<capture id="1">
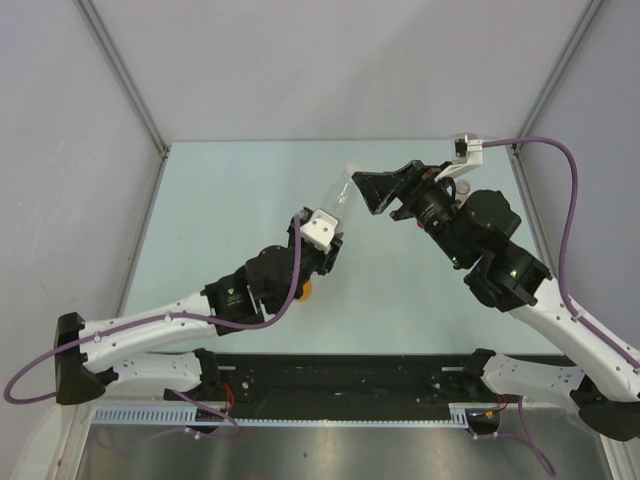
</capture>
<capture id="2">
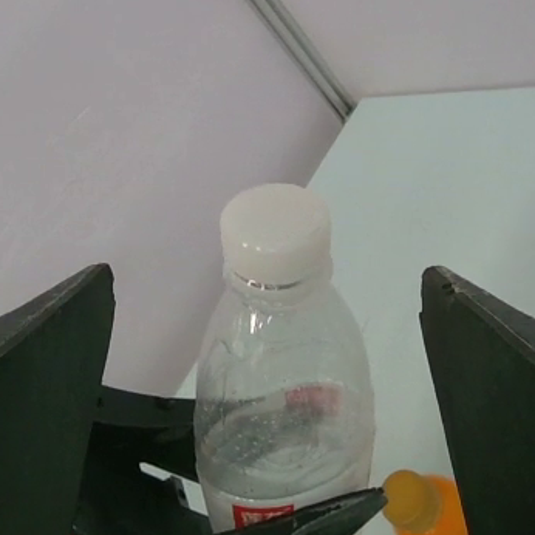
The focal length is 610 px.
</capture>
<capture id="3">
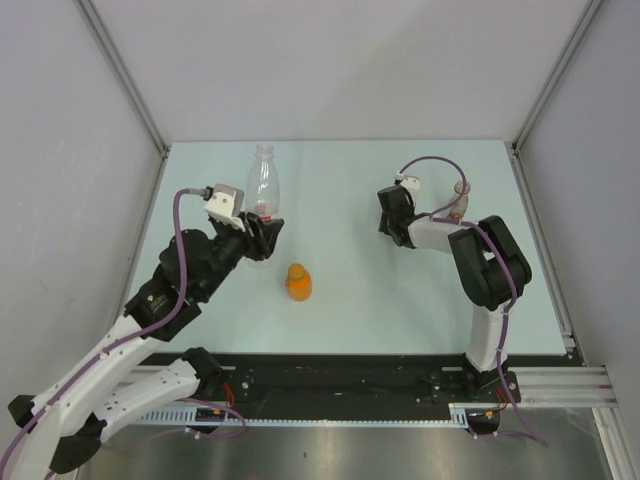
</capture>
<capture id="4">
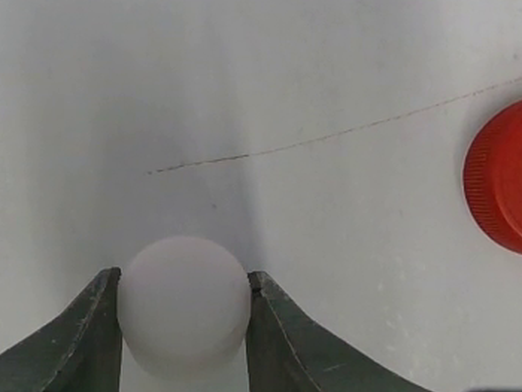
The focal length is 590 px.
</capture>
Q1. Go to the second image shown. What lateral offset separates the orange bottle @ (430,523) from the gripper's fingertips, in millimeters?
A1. right by 116 millimeters

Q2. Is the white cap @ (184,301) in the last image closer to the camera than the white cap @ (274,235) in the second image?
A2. yes

